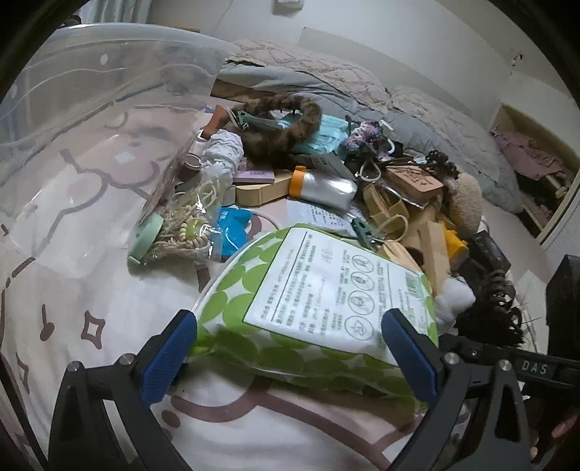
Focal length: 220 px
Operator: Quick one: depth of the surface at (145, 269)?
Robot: Approximately 17.1 centimetres
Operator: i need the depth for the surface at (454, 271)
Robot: Approximately 27.6 centimetres
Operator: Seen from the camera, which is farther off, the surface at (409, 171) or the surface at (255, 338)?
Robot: The surface at (409, 171)
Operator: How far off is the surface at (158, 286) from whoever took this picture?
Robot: Approximately 16.4 centimetres
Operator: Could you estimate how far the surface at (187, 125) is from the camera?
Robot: Approximately 40.6 centimetres
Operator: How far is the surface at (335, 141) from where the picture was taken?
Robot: Approximately 28.6 centimetres
